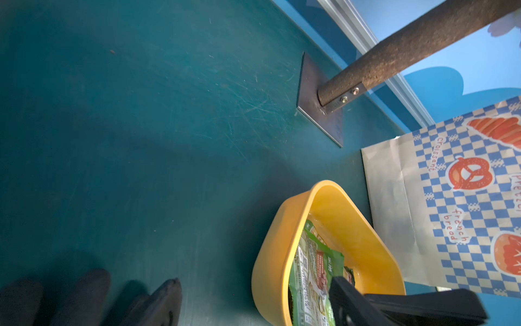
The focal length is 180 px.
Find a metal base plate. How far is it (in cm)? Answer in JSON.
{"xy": [330, 122], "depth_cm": 35.4}
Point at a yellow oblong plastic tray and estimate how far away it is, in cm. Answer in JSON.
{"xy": [324, 205], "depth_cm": 25.2}
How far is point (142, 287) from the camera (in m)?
0.140
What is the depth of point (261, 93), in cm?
26.2
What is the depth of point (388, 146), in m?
0.379
